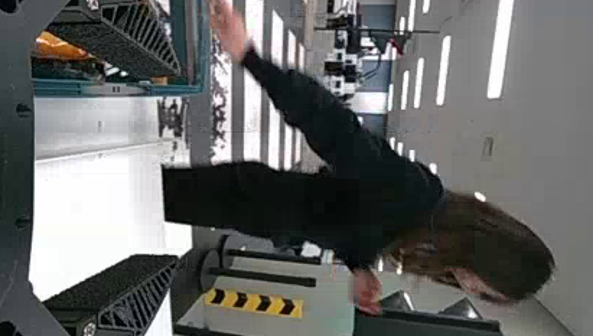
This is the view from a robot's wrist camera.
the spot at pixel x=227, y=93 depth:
2.7 metres
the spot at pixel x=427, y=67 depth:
7.3 metres
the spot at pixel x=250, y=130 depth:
3.4 metres
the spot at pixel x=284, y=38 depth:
4.5 metres
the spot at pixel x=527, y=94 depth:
3.0 metres
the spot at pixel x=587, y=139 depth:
2.2 metres
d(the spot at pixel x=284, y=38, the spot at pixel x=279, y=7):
0.5 metres
